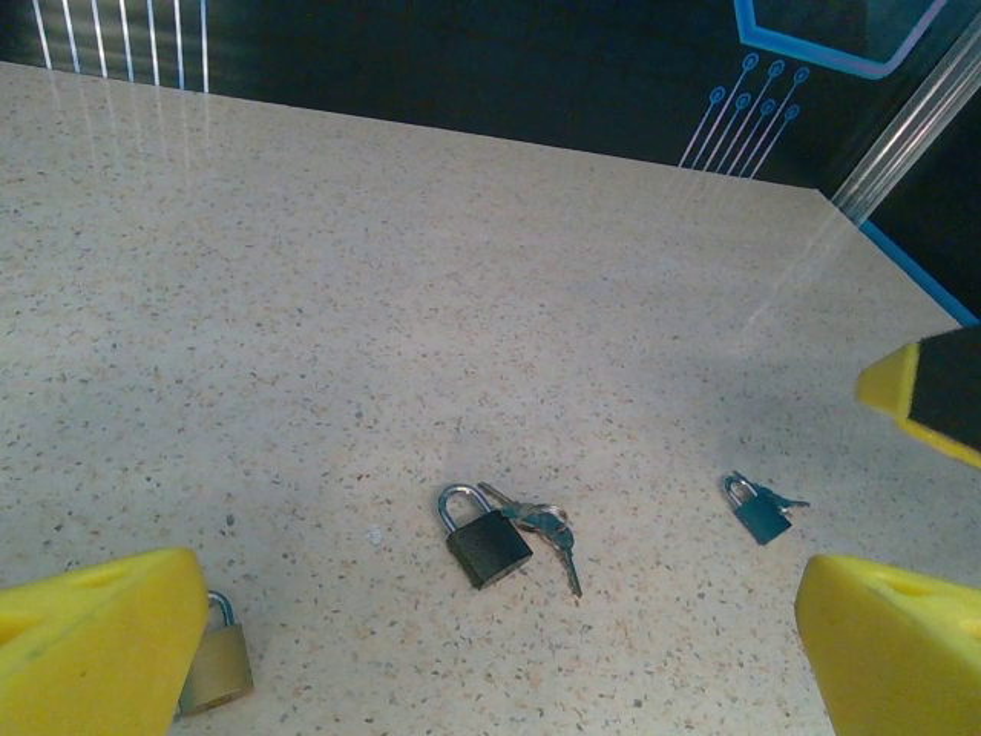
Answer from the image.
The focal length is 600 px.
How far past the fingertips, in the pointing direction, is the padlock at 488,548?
141 millimetres
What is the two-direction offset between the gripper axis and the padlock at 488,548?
left: 5 millimetres; down: 128 millimetres
